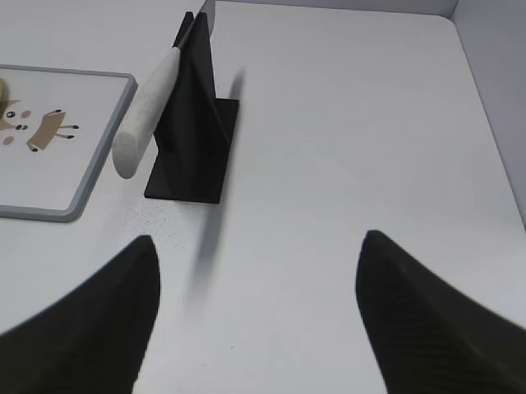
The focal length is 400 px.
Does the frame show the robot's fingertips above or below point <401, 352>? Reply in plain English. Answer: In the frame, the robot's fingertips are above point <401, 352>.
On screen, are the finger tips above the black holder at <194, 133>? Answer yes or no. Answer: No.
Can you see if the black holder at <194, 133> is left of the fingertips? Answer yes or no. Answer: yes
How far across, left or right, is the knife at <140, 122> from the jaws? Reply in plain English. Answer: The left/right gap between the gripper fingers and the knife at <140, 122> measures 0.079 m to the left.
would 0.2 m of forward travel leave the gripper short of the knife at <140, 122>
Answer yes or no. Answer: no
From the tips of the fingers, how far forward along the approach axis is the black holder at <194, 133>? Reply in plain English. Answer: Projected onto the approach axis, the distance from the fingertips to the black holder at <194, 133> comes to 0.284 m.
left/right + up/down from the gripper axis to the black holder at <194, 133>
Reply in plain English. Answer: The in-plane displacement from the gripper axis to the black holder at <194, 133> amounts to 0.060 m to the left and 0.048 m down.
